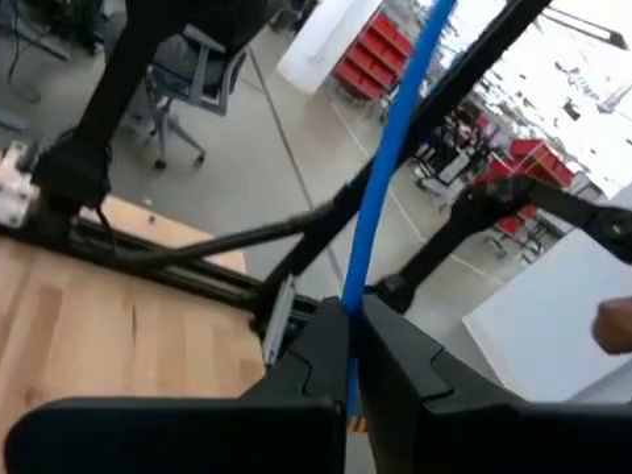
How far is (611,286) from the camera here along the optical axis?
9.641 ft

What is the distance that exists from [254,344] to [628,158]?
4725 millimetres

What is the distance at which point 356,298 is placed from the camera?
0.330 ft

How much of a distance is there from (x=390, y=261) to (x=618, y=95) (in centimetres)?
287.8

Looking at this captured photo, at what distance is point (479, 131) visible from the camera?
540.8 centimetres

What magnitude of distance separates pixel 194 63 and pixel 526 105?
4.084 meters

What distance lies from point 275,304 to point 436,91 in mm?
425

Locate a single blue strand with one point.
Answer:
(352, 292)

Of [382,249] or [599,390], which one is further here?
[382,249]

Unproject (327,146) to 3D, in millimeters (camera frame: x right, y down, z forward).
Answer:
(127, -1043, 4955)

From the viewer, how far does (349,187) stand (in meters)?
0.659

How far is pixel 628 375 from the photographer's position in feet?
8.990

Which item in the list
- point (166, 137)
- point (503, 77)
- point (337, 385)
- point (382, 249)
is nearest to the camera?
point (337, 385)

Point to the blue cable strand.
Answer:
(390, 171)

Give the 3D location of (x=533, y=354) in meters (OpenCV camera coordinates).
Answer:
(1.601, 0.867, 3.141)

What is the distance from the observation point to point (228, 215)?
252.7 centimetres

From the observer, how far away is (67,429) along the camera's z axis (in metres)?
0.034

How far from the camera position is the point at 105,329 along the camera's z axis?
55.6 centimetres

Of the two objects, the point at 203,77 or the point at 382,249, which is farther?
the point at 382,249
